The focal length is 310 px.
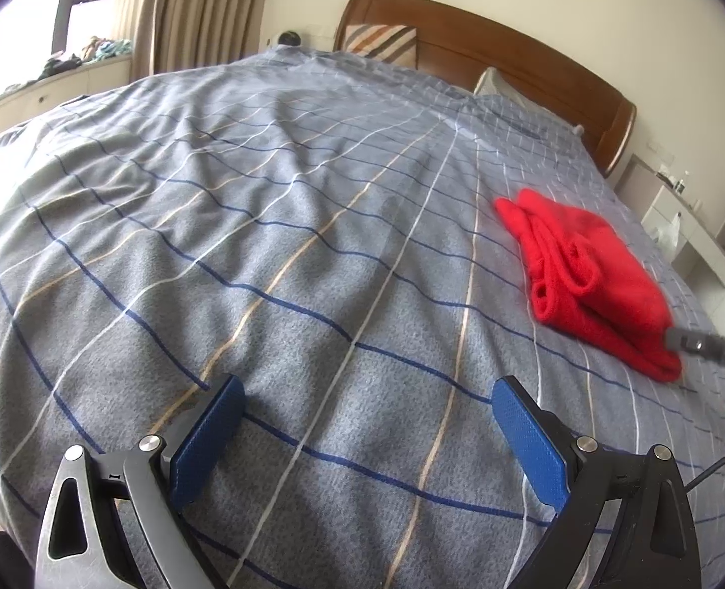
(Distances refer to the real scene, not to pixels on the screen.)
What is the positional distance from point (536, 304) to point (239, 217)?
0.205 m

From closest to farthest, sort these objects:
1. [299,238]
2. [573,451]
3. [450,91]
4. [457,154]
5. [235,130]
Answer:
[573,451] < [299,238] < [235,130] < [457,154] < [450,91]

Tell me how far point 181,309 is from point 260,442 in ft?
0.228

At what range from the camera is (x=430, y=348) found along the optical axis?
0.462 ft

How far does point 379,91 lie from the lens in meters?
0.732

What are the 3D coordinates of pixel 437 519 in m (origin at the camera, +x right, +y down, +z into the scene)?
(0.026, 0.080, 0.087)

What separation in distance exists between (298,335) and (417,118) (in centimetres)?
62.3

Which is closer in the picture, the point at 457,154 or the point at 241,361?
the point at 241,361

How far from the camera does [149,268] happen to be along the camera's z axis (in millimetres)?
130

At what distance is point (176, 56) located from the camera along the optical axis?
112.0cm

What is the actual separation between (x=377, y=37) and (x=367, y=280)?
1.751 meters

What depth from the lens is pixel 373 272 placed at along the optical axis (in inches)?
6.47

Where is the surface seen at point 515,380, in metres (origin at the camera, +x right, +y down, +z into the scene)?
(0.058, 0.033, 0.104)

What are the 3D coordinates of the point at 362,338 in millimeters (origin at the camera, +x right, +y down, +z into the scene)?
(0, 19, 135)

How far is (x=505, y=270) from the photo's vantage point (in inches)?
8.35

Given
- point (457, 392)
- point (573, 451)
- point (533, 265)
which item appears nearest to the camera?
point (573, 451)

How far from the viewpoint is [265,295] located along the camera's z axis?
0.462ft

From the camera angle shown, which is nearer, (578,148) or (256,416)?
(256,416)

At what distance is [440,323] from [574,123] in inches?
72.87

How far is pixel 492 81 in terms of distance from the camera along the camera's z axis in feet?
3.807

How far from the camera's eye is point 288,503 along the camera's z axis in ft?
0.271

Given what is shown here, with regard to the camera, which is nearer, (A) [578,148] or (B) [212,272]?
(B) [212,272]

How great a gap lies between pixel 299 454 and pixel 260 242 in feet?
0.384
